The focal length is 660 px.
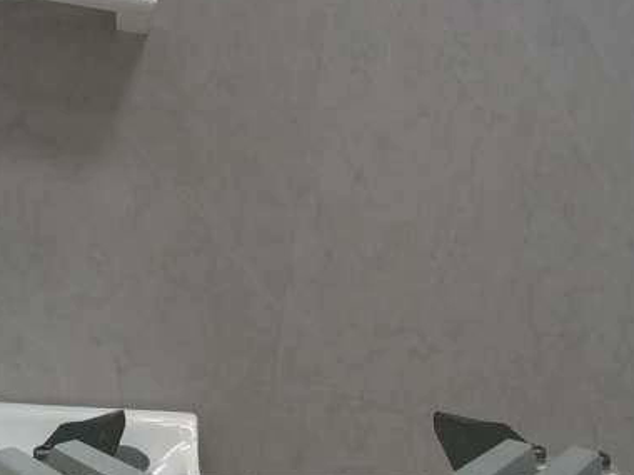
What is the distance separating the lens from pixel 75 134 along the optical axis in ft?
1.963

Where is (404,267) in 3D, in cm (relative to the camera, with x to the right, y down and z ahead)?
(9.3, 3.4, 72.2)

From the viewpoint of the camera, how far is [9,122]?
58.0cm

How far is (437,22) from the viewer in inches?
27.20

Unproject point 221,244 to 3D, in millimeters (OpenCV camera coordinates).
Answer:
(-98, 7, 657)

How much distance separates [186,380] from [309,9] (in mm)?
394

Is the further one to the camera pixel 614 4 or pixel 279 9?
pixel 614 4

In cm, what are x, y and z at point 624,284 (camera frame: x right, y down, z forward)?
(36.2, 5.7, 80.9)

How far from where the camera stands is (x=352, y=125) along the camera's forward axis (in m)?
0.680

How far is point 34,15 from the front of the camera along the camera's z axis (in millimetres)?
571

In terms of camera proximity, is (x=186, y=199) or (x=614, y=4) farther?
(x=614, y=4)

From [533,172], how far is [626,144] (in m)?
0.121

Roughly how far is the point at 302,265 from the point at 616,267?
38.3cm

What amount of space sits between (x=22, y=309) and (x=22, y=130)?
17.1cm

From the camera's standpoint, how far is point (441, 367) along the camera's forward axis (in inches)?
29.71

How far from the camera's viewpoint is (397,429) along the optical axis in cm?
75.0

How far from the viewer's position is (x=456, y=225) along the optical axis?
2.404ft

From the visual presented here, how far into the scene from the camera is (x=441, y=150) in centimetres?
71.4

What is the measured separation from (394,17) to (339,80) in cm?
8.4

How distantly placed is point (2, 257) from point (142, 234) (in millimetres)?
135
